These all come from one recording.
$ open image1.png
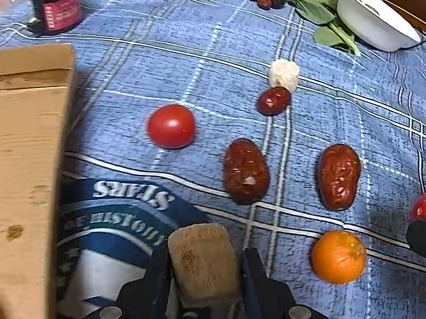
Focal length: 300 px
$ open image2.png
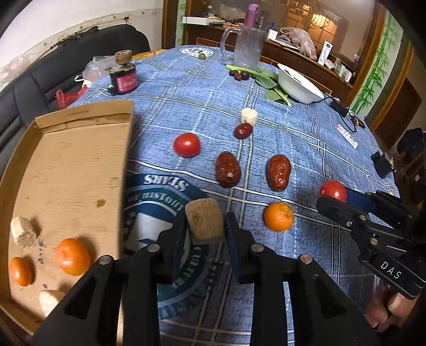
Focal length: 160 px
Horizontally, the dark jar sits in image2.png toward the left.
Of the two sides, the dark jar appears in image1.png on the left.
